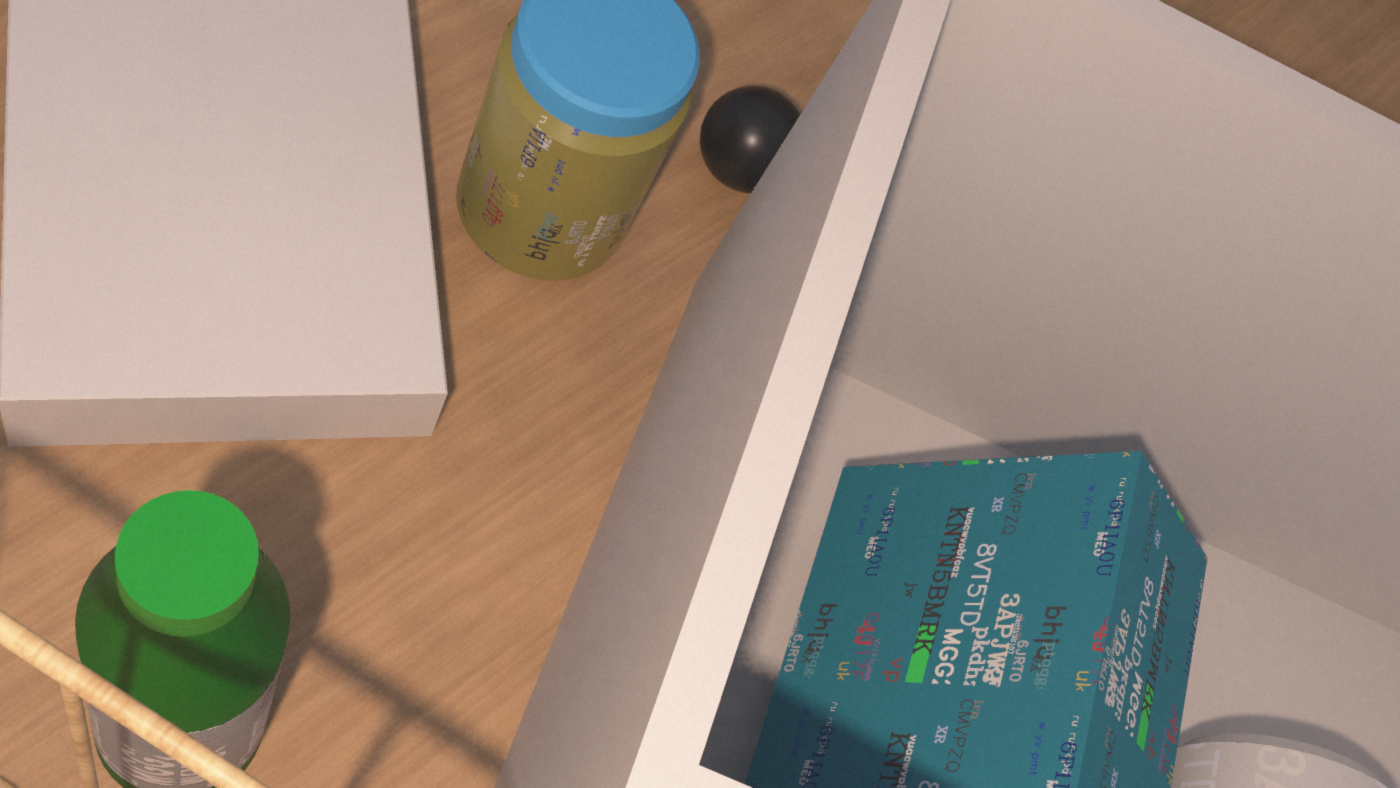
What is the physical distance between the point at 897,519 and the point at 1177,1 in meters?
0.387

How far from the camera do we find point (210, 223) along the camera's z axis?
501 mm

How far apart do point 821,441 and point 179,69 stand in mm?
267

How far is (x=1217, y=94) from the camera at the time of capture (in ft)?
1.382

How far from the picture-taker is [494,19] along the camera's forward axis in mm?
620

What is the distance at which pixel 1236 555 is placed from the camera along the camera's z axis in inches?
24.25

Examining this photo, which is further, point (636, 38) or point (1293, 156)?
point (636, 38)

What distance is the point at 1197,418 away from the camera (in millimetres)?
548

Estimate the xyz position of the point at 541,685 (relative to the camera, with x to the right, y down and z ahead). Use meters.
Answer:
(-0.051, 0.094, 0.489)

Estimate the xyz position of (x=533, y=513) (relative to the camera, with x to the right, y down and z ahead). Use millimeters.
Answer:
(-59, 42, 534)

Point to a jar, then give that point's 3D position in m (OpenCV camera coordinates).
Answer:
[574,130], at (-0.041, -0.086, 0.491)

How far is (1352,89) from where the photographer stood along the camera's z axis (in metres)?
0.768

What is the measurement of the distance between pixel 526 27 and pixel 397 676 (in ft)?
0.703

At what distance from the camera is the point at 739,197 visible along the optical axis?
620mm

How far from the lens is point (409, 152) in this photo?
1.760 ft

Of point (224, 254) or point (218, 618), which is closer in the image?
point (218, 618)

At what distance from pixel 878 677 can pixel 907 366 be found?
149 millimetres

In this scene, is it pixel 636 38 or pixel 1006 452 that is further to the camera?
pixel 1006 452
